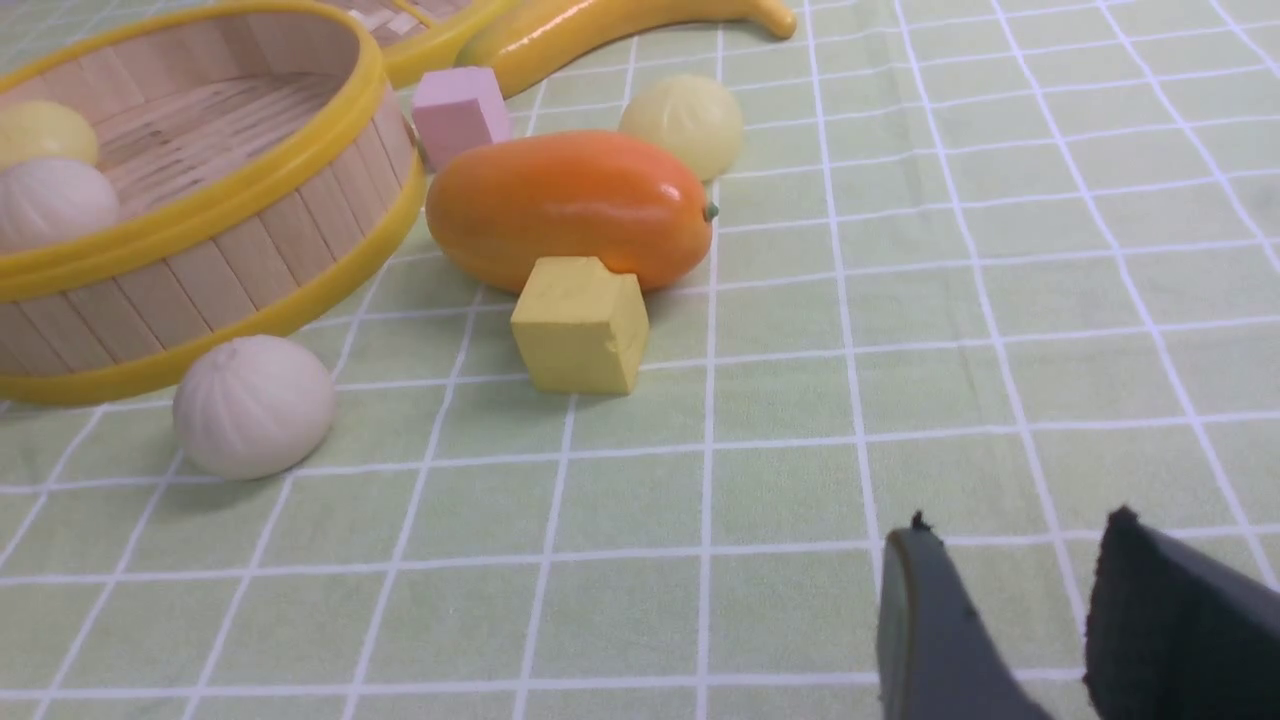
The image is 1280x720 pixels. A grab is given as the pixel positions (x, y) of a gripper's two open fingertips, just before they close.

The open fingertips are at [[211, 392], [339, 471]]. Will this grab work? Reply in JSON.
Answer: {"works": true}

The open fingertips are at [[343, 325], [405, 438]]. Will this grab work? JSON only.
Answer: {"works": false, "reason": "misses"}

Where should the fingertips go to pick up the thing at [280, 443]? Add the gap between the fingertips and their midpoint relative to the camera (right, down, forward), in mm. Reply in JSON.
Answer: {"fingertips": [[185, 512], [358, 356]], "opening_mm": 78, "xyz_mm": [-131, 18, 314]}

